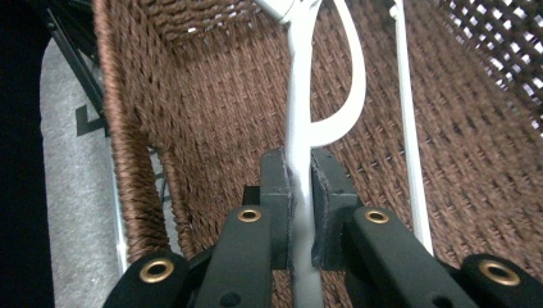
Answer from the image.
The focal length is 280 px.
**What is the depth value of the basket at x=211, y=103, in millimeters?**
253

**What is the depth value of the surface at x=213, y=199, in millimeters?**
220

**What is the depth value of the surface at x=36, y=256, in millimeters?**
783

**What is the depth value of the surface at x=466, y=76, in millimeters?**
231

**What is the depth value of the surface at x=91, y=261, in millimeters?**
892

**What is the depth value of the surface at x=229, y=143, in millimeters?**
239

